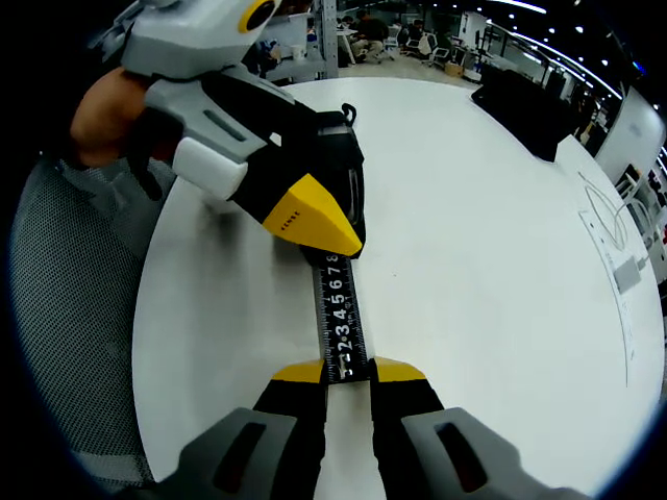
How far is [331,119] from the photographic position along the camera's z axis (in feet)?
0.363

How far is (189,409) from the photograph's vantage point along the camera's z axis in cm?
10.3

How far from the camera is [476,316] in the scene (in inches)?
5.30

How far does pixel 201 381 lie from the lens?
0.116 meters

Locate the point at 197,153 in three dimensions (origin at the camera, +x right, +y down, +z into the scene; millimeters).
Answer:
(-61, -43, 72)

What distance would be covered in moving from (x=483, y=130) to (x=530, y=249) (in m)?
0.235

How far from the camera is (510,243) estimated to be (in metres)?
0.164

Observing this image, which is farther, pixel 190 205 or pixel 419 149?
pixel 419 149

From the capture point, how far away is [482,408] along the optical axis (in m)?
0.101

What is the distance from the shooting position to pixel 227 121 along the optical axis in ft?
0.274

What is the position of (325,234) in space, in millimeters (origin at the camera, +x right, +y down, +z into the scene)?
(-8, -10, 108)

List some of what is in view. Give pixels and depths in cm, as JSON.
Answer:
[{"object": "case", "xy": [353, 172], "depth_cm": 11.0}, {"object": "blade", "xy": [339, 314], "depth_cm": 12.7}]

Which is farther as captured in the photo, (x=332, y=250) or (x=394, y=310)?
(x=394, y=310)

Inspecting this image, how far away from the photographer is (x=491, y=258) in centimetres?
15.7

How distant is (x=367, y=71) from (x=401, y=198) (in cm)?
379.0

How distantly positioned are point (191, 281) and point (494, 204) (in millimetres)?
298

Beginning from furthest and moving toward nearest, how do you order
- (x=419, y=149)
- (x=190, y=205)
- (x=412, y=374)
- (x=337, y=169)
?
(x=419, y=149), (x=190, y=205), (x=337, y=169), (x=412, y=374)
